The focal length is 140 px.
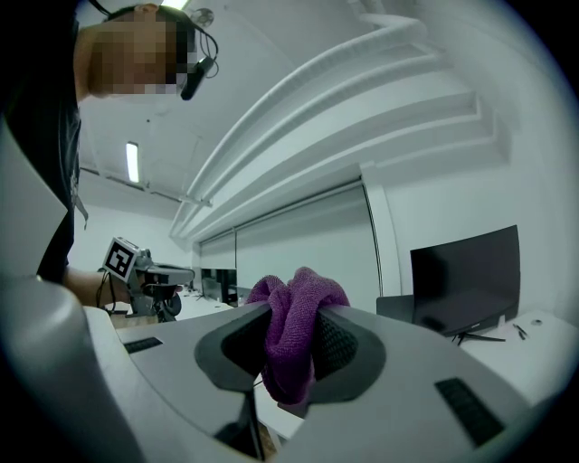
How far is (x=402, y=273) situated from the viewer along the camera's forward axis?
582 mm

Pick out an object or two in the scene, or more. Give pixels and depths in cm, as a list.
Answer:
- cloth (294, 334): 7.4 cm

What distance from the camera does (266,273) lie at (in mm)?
1431

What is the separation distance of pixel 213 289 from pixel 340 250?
1.608 meters

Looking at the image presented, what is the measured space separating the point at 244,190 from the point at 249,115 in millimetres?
840

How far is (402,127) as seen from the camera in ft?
2.005

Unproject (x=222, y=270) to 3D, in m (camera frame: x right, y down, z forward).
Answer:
(-1.163, 0.672, 2.094)

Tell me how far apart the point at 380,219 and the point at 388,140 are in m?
0.535

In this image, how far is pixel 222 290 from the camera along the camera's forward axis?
4.798ft

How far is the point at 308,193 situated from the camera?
1.171 meters

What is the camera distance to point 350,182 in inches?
39.00

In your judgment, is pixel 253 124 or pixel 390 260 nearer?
pixel 390 260

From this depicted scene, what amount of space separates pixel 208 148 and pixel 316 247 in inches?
99.94

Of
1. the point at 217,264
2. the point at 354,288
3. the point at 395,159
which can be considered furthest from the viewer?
the point at 217,264

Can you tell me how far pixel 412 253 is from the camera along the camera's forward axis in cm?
37.5

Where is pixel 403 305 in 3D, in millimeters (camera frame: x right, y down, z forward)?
(512, 341, 474)

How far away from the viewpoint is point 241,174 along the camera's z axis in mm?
1457

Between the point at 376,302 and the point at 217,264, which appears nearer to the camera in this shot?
the point at 376,302
